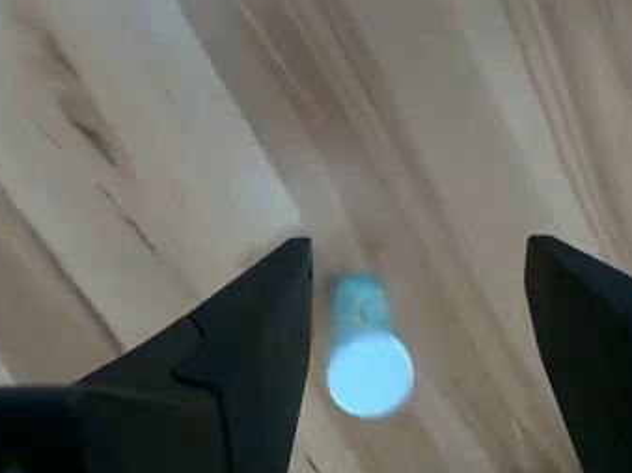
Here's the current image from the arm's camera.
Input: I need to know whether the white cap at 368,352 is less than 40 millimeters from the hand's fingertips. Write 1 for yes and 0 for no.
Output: 0
